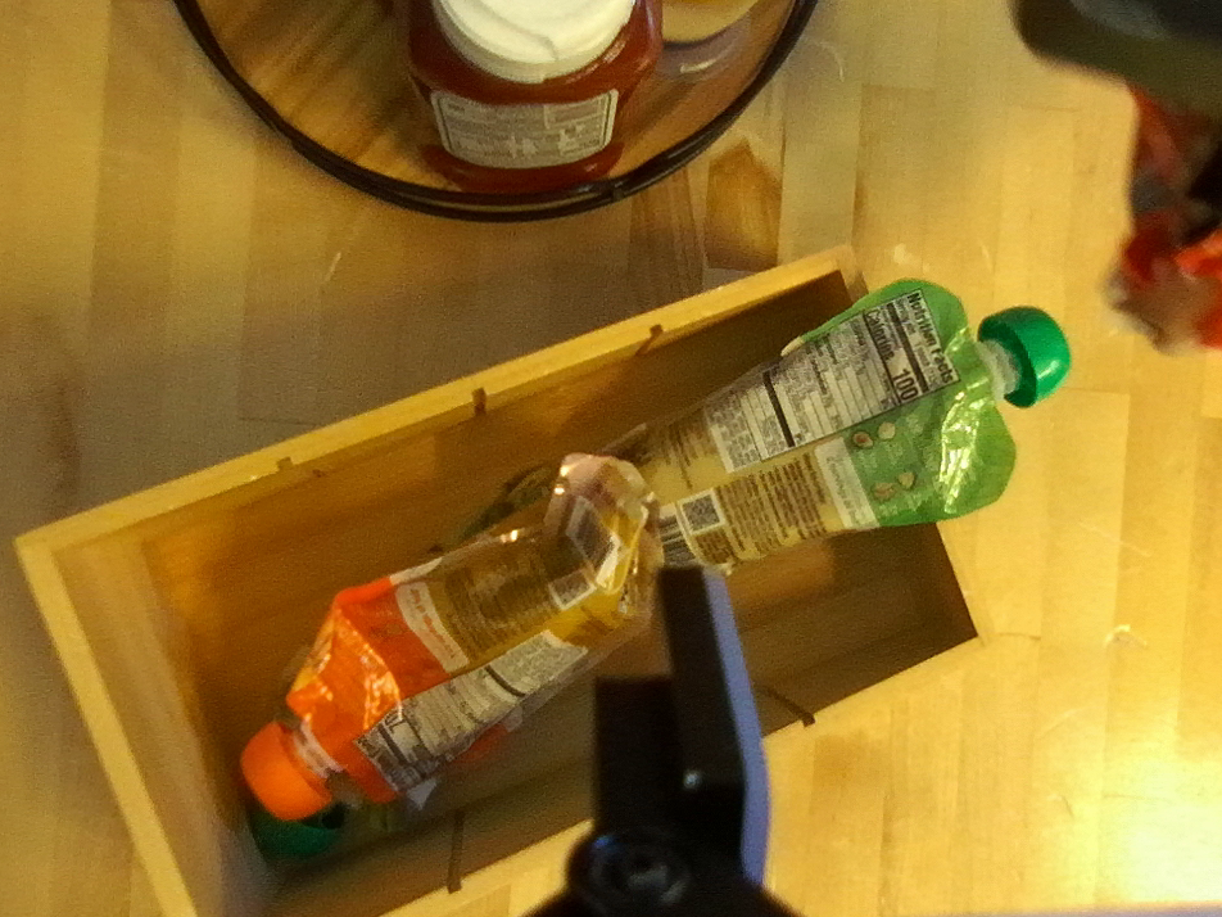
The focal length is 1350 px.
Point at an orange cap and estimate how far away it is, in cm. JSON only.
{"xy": [288, 789], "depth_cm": 42.8}
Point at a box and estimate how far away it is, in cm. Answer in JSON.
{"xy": [185, 577], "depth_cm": 48.5}
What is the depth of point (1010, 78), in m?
0.51
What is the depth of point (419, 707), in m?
0.44
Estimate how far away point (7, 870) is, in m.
0.50
